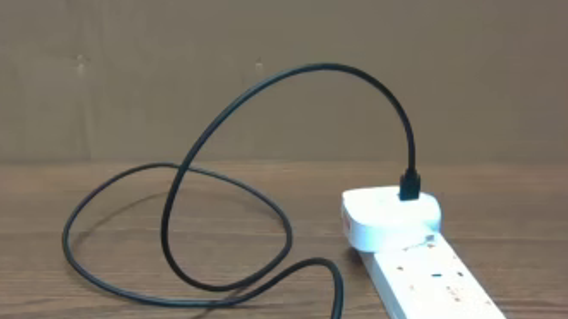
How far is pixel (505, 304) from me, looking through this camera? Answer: 16.0 inches
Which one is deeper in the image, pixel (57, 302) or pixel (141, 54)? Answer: pixel (141, 54)
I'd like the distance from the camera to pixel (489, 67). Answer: 23.9 inches
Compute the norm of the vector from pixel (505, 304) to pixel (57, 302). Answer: 12.6 inches
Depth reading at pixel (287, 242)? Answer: 18.6 inches
